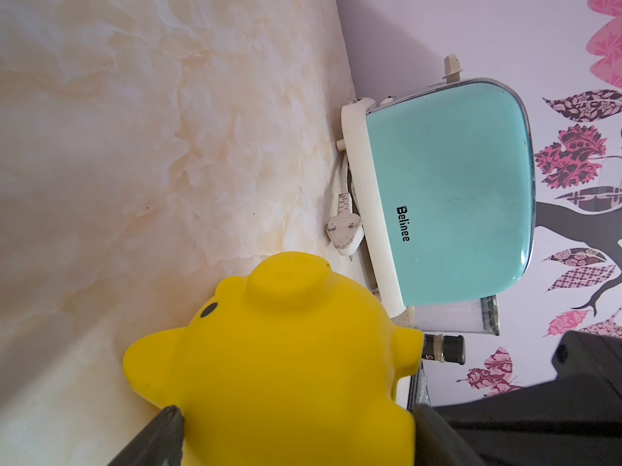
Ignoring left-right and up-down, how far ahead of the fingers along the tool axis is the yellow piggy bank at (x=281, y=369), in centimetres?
0.6
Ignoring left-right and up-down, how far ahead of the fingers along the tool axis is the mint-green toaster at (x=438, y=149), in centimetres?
28.8
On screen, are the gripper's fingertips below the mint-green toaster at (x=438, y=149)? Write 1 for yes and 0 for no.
1
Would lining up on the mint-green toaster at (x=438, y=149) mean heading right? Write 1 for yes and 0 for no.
1
